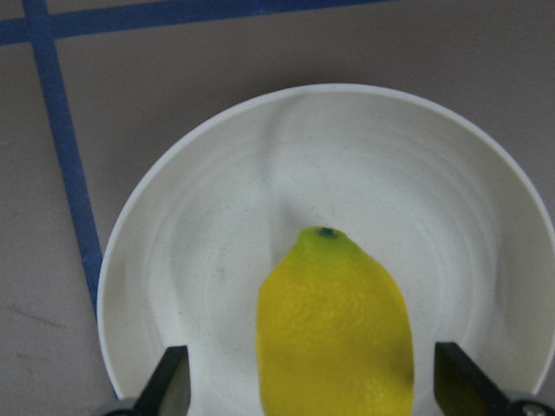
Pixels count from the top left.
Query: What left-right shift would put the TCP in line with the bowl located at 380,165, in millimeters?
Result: Probably 33 millimeters to the right.
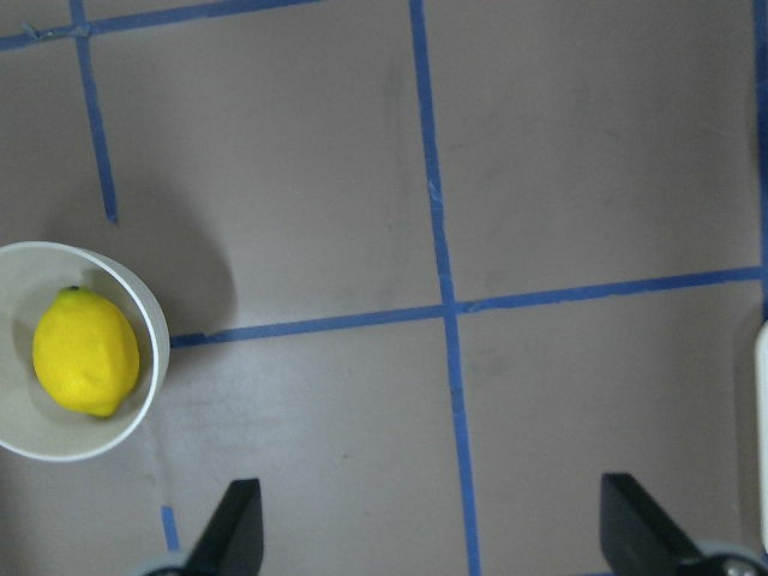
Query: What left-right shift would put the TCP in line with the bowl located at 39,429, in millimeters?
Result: Probably 267 millimeters to the left.
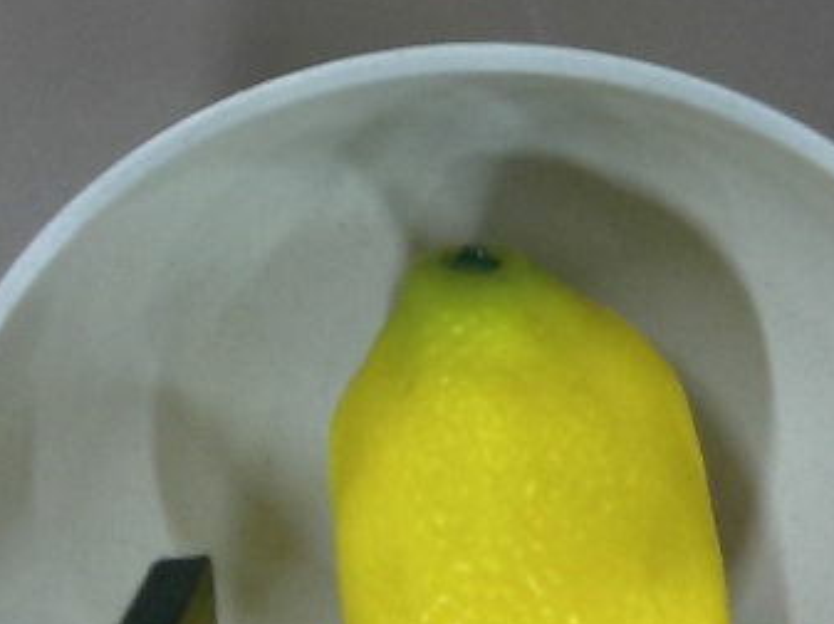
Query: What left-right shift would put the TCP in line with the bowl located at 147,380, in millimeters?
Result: Probably 67 millimeters to the left.
